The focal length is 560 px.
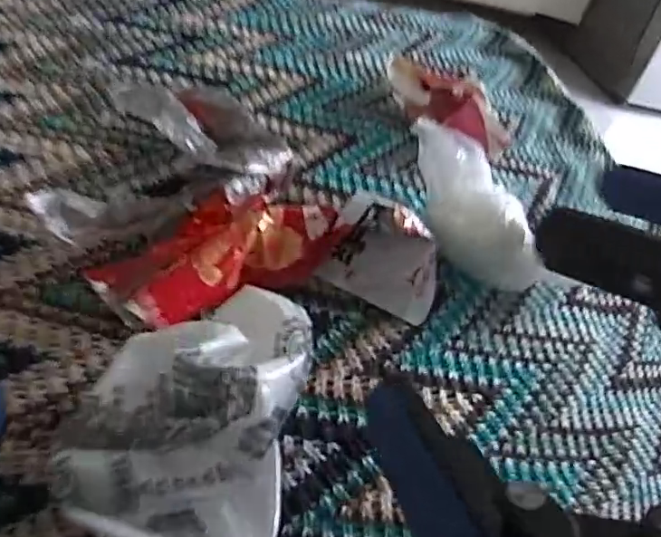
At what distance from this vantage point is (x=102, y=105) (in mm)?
206

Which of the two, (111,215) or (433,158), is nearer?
(111,215)

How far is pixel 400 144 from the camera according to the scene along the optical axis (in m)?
0.258

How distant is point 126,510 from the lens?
0.292ft

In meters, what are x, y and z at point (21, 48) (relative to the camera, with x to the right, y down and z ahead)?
(-0.140, -0.103, 0.214)

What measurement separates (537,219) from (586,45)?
77.95 inches

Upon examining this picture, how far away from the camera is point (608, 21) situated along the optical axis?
1724 millimetres

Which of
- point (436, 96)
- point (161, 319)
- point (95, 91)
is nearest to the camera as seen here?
point (161, 319)

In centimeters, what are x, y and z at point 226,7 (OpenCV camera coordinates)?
(-5.4, -14.9, 29.0)

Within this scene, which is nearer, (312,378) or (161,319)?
(161,319)

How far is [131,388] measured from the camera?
0.102 metres

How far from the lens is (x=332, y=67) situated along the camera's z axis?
0.929 ft

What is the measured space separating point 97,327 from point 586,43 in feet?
7.112

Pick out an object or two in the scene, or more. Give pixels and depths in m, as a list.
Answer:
- printed white plastic bag (195, 437): 0.095 m
- flat red wrapper (215, 254): 0.148 m

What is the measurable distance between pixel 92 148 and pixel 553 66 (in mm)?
1932

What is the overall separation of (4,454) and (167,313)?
5.7cm

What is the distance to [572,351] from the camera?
212 millimetres

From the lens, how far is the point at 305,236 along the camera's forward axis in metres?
0.167
